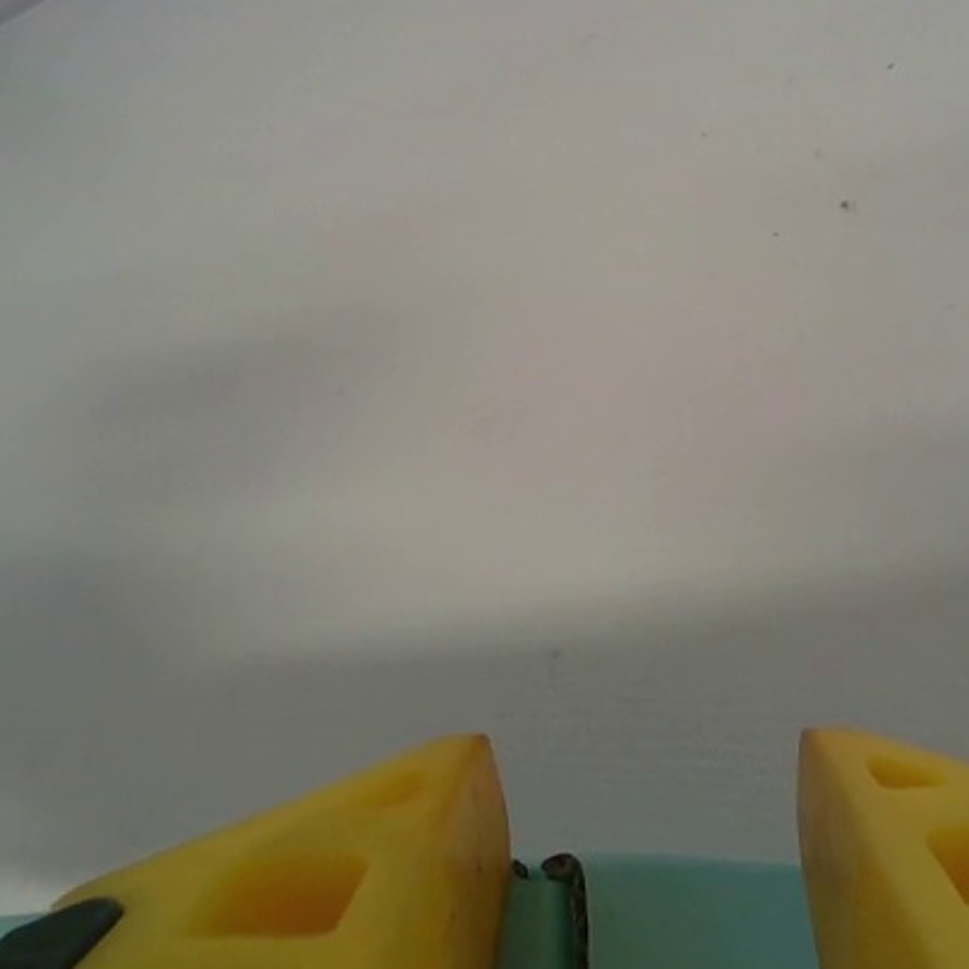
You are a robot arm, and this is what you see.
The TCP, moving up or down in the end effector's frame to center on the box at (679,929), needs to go 92 mm down.
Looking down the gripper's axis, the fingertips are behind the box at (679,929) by 49 mm.
